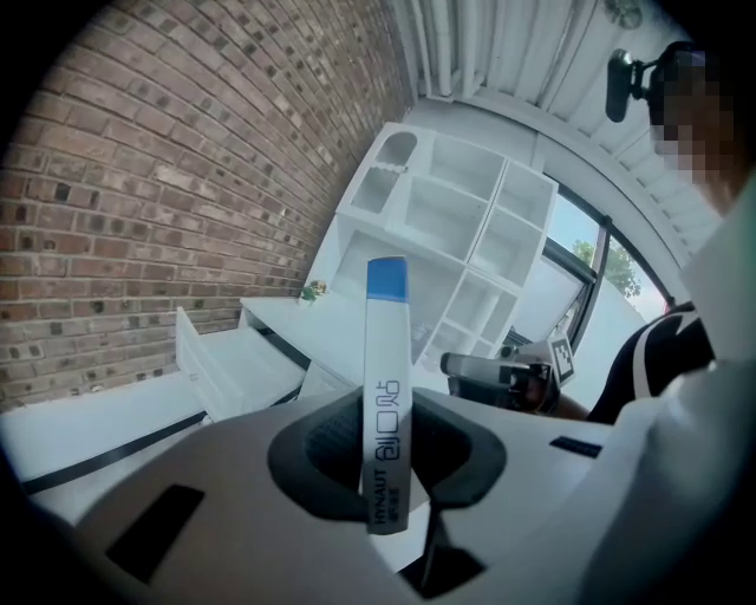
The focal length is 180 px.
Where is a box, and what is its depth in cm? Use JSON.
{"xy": [386, 389], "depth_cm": 8.3}
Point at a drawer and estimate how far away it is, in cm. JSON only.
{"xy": [235, 366], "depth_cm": 48.8}
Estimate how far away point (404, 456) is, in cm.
7.3
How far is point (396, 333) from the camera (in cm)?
9.2
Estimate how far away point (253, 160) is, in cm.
45.9
